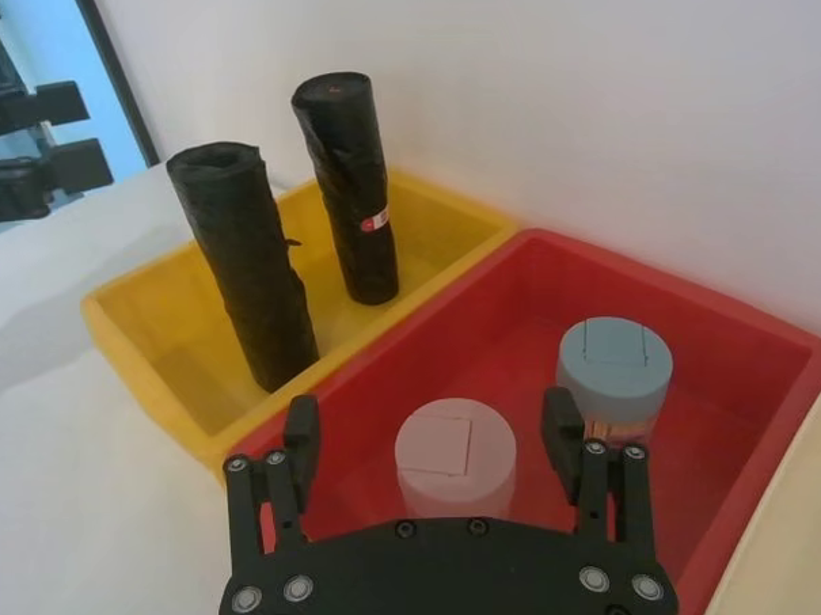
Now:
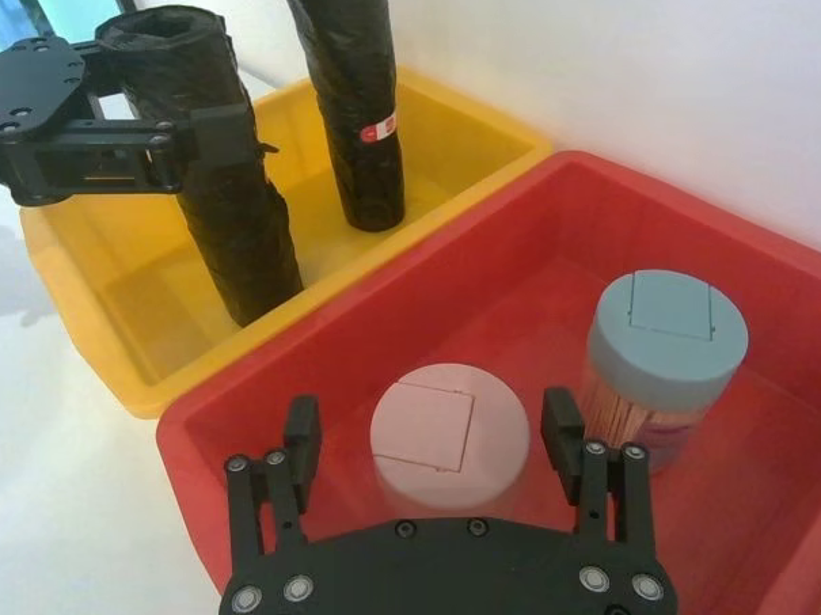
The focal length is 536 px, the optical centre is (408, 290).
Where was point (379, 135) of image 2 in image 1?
[375, 225]
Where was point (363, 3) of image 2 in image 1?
[360, 128]
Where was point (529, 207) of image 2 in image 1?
[503, 275]
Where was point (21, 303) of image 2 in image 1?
[69, 386]
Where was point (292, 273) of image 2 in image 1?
[310, 342]
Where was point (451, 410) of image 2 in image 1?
[454, 431]
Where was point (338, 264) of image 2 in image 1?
[346, 334]
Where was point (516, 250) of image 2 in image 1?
[495, 311]
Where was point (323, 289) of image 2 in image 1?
[344, 351]
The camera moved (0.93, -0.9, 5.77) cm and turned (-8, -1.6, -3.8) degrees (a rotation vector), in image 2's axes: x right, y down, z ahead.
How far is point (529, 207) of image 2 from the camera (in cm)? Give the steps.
Match in image 1: (503, 275)
Lens distortion: small
Corrected for the turn = (503, 275) rotated by (8, 1.6, 3.8) degrees = (523, 206)
Shift in x = 523 − 529 = -6 px, too small to triangulate
Depth ≈ 26.9 cm
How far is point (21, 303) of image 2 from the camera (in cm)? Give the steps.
Match in image 1: (69, 386)
Lens distortion: small
Corrected for the turn = (69, 386) rotated by (8, 1.6, 3.8) degrees = (91, 288)
Shift in x = 91 − 21 = 70 px
Pixels from centre = 91 − 408 = -317 px
Depth = (focal length × move right − pixels from centre × move ahead) / shift = (536 × 0.93 − (-317) × 5.77) / 70 = (498.48 − (-1829.09)) / 70 = 2327.57 / 70 = 33.3 cm
